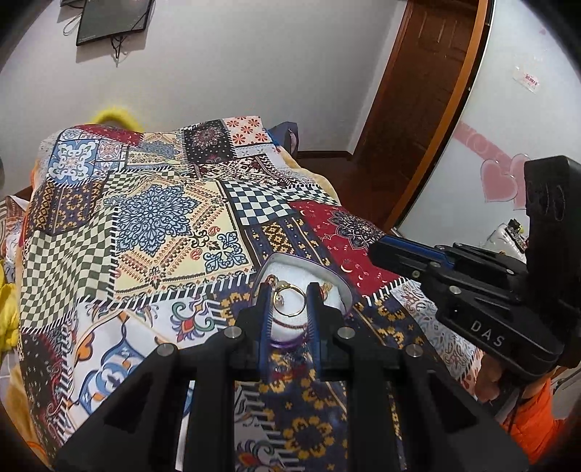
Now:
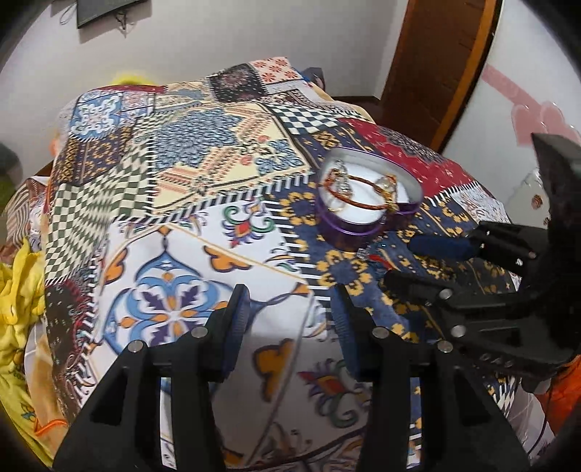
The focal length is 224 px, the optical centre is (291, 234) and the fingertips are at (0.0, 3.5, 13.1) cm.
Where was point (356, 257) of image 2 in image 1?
[282, 360]
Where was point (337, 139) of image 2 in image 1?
[284, 233]
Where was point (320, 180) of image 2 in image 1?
[259, 282]
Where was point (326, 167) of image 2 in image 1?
[266, 271]
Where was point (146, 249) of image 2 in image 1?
[109, 336]
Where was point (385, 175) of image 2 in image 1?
[321, 280]
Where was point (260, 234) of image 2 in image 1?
[201, 333]
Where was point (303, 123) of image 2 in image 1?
[256, 211]
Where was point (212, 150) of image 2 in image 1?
[166, 239]
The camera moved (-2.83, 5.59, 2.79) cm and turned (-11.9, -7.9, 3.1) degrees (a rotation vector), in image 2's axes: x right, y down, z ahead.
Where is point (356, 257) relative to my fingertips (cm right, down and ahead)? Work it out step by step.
Same point in image 1: (282, 360)
Lens distortion: too large to triangulate
Depth by eye ≈ 17.2 cm
Right of the camera ≈ 5.2 cm
Down from the camera ≈ 1.8 cm
From the fingertips = (right, down, depth) − fingertips = (5.2, 1.8, 17.2) − (0.0, 3.5, 13.1) = (5.2, -1.7, 4.1) cm
Between the fingers? no
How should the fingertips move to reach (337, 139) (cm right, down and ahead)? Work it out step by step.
Same point in image 1: (284, 233)
Lens distortion: too large to triangulate
Depth by eye ≈ 25.9 cm
Right of the camera ≈ 5.8 cm
Down from the camera ≈ -11.9 cm
From the fingertips = (right, down, depth) − fingertips = (5.8, -11.9, 25.9) − (0.0, 3.5, 13.1) = (5.8, -15.4, 12.8) cm
Between the fingers? no
